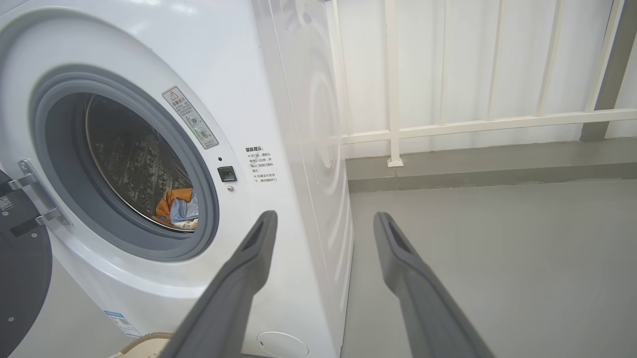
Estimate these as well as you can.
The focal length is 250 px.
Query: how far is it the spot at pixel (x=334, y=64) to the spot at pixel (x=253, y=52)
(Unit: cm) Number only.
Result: 79.2
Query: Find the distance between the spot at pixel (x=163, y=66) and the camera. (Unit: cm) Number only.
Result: 26.4
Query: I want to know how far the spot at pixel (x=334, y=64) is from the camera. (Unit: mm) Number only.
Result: 940
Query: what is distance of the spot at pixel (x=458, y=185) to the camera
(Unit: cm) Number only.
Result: 94.4
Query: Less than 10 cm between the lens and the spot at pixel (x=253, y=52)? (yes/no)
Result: no
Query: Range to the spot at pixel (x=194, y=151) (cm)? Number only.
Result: 31.6
